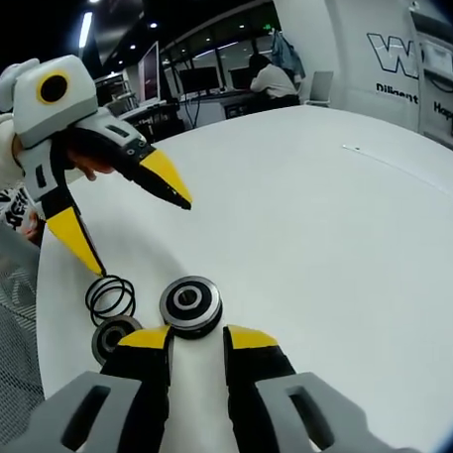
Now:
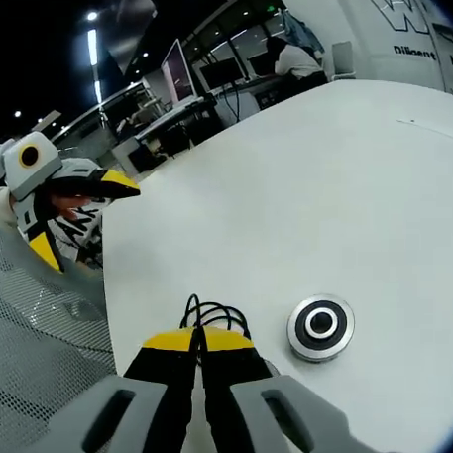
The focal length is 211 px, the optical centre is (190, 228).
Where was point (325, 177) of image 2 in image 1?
[243, 186]
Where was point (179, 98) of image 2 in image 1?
[146, 98]
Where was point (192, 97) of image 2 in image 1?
[156, 99]
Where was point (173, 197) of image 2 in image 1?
[112, 188]
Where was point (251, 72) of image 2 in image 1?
[228, 84]
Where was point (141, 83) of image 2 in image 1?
[121, 74]
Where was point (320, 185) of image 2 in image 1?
[235, 192]
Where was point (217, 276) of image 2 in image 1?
[125, 254]
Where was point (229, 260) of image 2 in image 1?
[137, 243]
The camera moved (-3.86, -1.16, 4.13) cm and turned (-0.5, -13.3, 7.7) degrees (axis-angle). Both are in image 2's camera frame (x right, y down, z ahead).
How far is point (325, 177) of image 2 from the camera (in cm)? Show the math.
Same point in image 1: (243, 186)
Lens distortion: too large to triangulate
Depth ≈ 21.0 cm
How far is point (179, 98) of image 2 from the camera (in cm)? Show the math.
Same point in image 1: (146, 98)
Lens distortion: too large to triangulate
Depth ≈ 73.0 cm
